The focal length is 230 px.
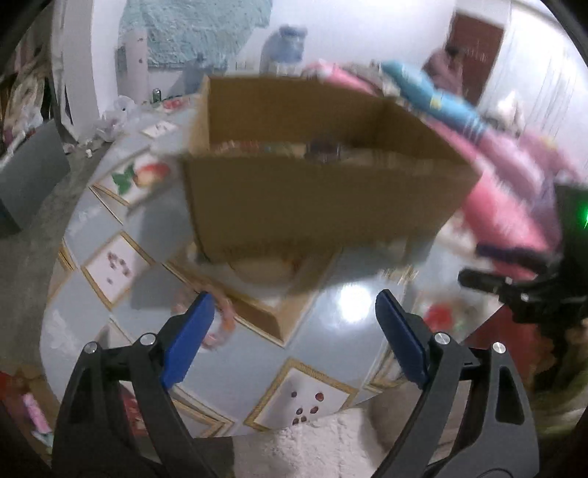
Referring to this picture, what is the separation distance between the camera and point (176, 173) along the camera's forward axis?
260 millimetres

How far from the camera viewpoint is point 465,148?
1.628 feet

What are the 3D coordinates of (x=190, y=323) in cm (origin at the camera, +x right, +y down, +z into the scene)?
(-4.3, 3.7, 8.1)

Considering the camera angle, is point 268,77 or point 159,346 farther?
point 268,77

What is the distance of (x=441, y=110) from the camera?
1.907 feet

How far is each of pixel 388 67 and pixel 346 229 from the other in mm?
937

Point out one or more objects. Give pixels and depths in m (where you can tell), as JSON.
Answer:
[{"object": "open brown cardboard box", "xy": [316, 199], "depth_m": 0.151}, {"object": "blurred pale pink beaded ring", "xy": [223, 325]}]

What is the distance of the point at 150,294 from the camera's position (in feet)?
0.53

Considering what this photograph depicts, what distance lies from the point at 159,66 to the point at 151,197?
204.8cm

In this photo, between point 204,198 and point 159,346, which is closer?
point 159,346

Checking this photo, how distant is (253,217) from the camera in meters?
0.15

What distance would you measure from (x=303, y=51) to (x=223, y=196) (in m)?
2.20

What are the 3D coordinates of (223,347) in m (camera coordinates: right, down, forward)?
(-0.054, 0.086, 0.149)

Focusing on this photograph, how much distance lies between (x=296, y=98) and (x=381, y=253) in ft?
0.79

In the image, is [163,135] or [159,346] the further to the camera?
[163,135]

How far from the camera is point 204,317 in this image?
9.6 centimetres

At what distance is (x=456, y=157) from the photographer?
0.22 meters

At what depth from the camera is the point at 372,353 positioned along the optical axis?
16.4 centimetres
